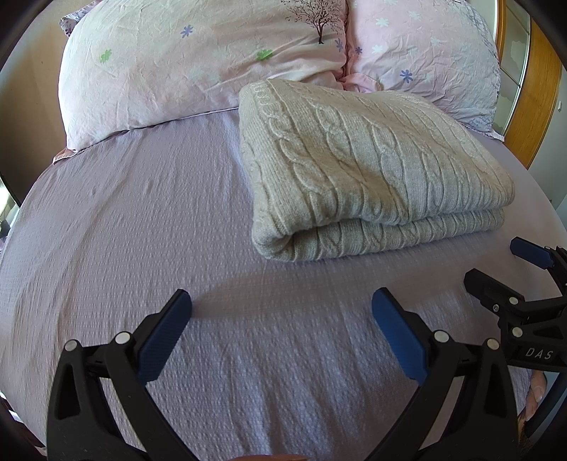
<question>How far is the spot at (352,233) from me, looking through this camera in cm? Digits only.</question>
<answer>11.9</answer>
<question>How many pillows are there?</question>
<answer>Two pillows</answer>
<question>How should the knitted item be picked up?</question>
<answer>Gently, without snagging the yarn</answer>
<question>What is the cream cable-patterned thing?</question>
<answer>It is a folded knit textile, possibly a sweater or blanket.</answer>
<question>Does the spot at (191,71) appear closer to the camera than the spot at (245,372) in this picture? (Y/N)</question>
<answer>N</answer>
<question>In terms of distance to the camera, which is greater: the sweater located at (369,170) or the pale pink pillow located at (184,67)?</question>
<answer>pale pink pillow</answer>
